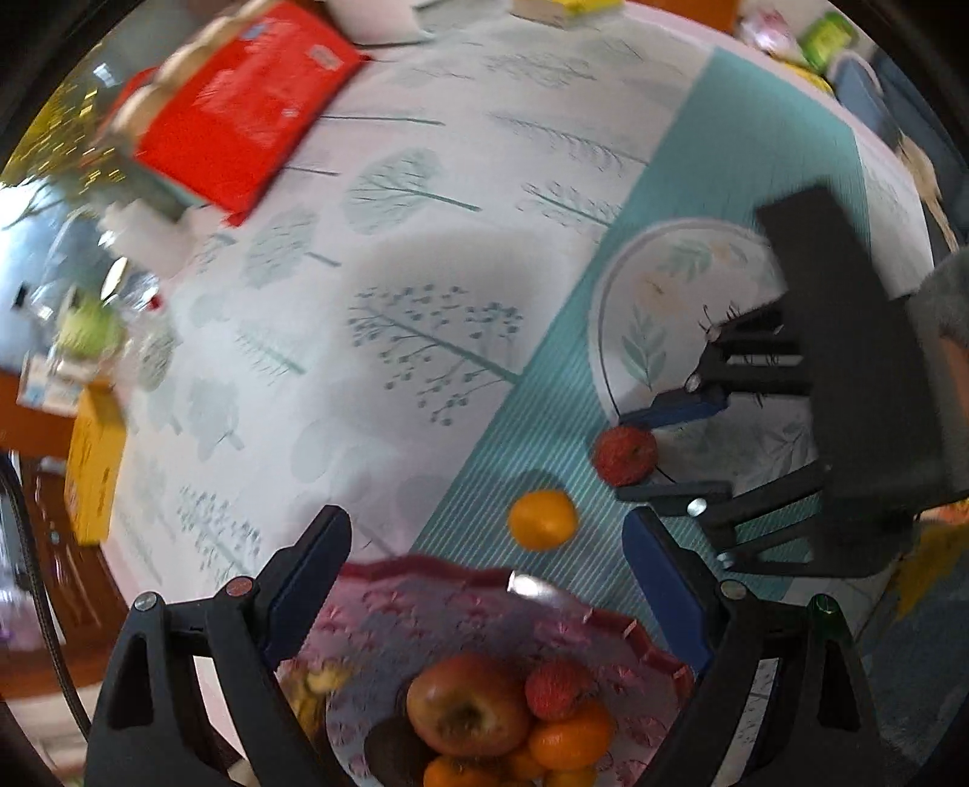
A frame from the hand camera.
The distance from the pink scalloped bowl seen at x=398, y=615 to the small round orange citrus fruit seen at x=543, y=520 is 9.2 cm.
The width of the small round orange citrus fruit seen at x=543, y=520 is 3.5 cm.
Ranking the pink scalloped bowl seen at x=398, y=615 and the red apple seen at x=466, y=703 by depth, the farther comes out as the pink scalloped bowl.
